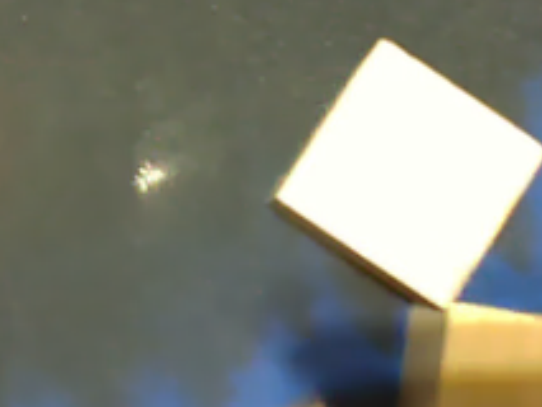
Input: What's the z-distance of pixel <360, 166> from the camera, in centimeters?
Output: 28.4 cm
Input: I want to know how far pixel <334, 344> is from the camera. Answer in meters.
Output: 0.331 m
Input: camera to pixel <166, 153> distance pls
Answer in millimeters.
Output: 331 mm
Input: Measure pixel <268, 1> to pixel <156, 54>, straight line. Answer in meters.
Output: 0.036 m
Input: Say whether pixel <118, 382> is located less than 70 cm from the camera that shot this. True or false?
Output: true
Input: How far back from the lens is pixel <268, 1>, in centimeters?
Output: 33.4 cm
